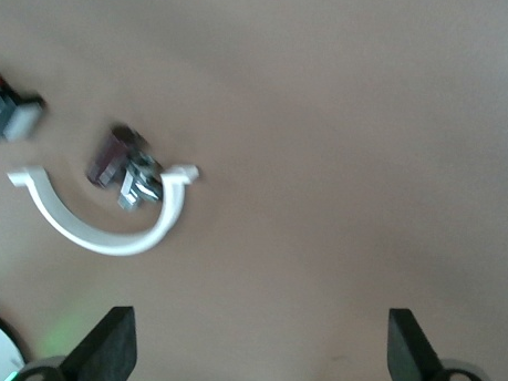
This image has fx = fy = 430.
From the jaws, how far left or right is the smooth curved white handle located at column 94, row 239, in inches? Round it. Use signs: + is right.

-8

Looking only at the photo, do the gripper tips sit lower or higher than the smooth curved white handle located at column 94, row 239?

lower

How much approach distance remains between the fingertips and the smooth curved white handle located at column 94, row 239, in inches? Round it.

11

